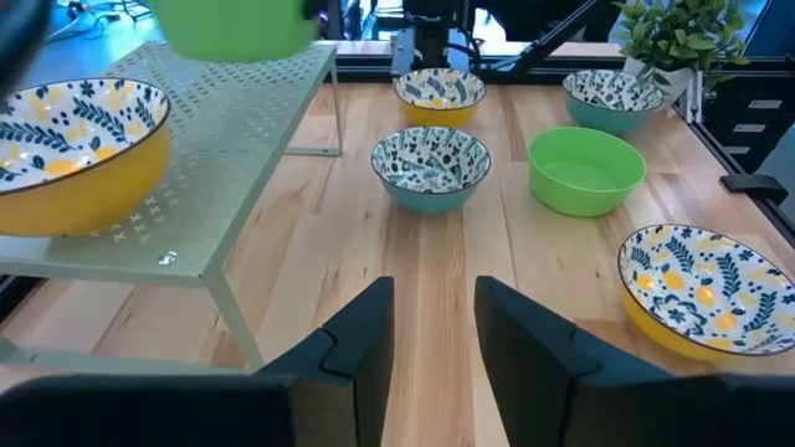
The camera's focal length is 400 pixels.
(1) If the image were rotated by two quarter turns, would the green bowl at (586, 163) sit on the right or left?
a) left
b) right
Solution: a
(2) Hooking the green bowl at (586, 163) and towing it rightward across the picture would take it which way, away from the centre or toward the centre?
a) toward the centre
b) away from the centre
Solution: b
